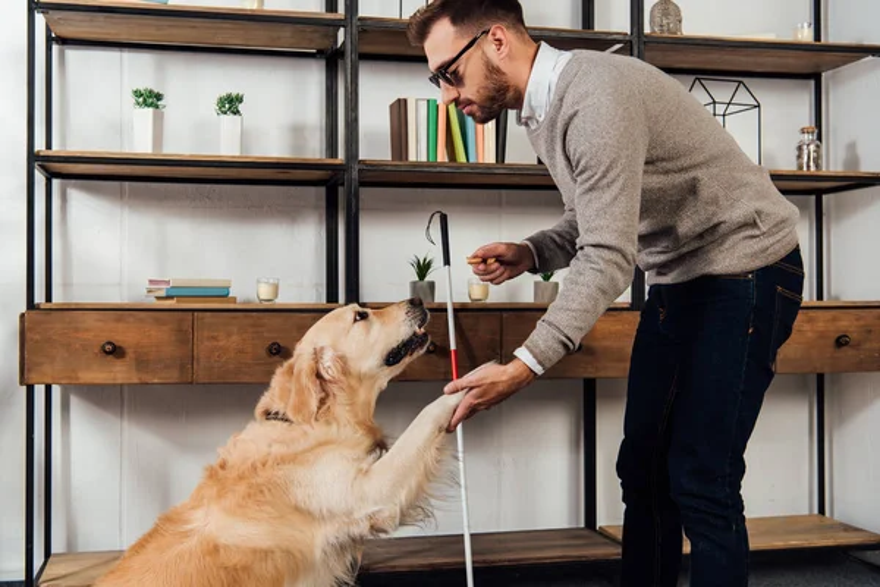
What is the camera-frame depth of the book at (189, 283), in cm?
293.4
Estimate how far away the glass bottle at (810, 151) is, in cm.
348.8
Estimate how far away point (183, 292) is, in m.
2.92
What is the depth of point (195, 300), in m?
2.90
